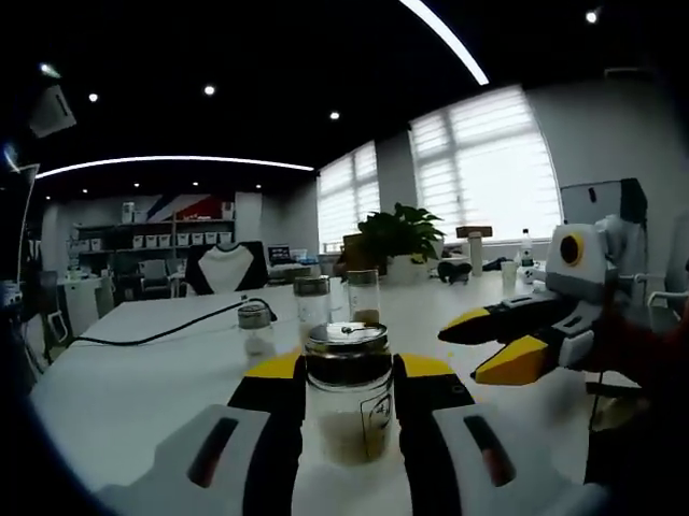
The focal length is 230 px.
The distance from the camera to the spot at 355,302 comes out to 39 cm.
distance from the spot at 355,302 to the spot at 336,331 is roughly 29 cm
From where the picture was taken, the spot at 182,242 is about 370 cm away.
Along the camera's viewing axis, the spot at 441,143 is 241 cm out.
Comparing the spot at 240,202 with the spot at 190,338, the nearer to the camera is the spot at 190,338.
The range from the camera to the spot at 336,331 is 11 cm.
The depth of the spot at 167,210 is 365 cm.
